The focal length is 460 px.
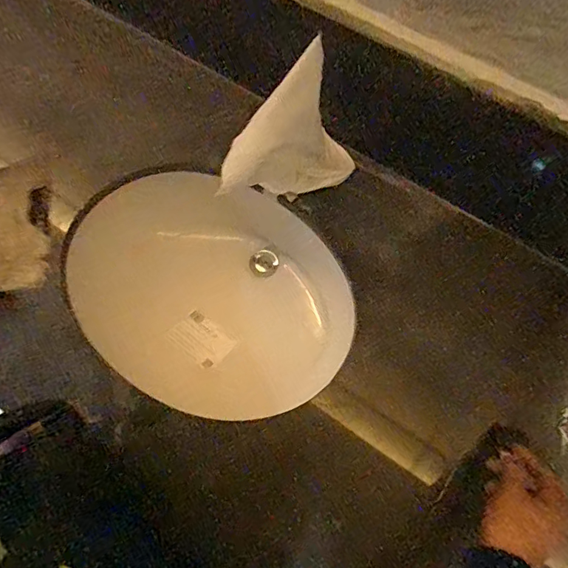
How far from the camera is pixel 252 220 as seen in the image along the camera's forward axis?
2.767ft

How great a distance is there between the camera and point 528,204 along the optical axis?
53.5cm

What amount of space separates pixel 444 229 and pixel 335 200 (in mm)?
156

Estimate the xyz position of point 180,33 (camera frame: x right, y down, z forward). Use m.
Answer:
(-0.139, -0.335, 0.620)

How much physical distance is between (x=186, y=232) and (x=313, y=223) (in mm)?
261

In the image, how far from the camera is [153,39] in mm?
632

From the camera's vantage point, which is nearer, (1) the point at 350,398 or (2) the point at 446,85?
(2) the point at 446,85

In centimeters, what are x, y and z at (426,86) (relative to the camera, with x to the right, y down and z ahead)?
(16.5, -23.0, 53.5)

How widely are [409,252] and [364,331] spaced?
12.1 centimetres

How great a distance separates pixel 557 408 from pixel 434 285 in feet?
0.710

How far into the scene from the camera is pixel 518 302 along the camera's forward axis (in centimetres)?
57.1

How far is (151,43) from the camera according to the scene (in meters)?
0.636

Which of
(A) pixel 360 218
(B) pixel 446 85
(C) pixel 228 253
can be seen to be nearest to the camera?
(B) pixel 446 85

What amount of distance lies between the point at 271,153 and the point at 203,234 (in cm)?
33.7

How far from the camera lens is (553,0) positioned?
432mm

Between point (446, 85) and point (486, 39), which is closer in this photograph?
point (486, 39)

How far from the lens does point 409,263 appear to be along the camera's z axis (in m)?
0.605

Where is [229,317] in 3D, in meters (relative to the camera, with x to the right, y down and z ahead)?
(-0.096, 0.059, 0.804)

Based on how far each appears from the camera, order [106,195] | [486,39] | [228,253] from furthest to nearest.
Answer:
1. [228,253]
2. [106,195]
3. [486,39]

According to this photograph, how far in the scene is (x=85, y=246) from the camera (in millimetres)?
727

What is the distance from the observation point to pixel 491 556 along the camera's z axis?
16.28 inches

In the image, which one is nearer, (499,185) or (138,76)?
(499,185)

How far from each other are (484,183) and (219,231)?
45.8 centimetres
